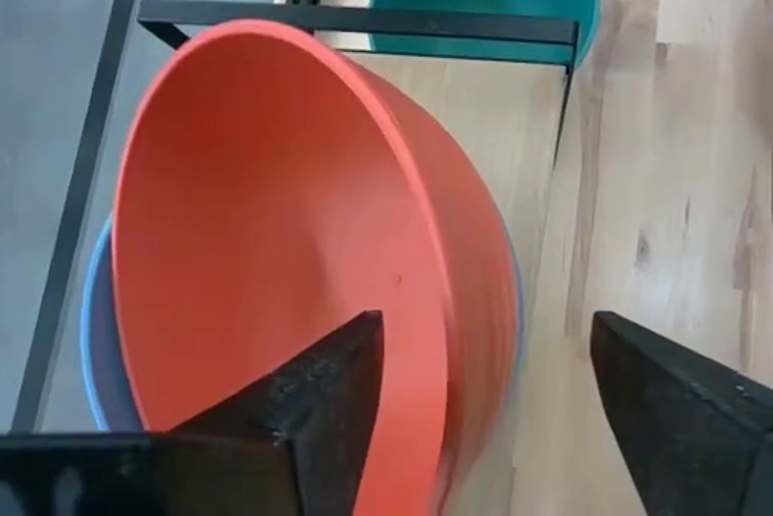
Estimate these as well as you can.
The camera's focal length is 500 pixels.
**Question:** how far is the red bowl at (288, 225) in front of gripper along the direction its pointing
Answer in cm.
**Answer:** 8.4 centimetres

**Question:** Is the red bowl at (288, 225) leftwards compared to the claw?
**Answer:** yes

